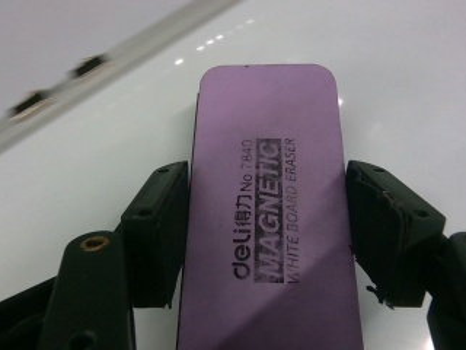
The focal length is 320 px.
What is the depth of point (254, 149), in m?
0.095
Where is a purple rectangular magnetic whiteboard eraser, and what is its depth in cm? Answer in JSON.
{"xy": [270, 290], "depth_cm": 8.0}
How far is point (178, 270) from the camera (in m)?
0.081
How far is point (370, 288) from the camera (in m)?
0.112
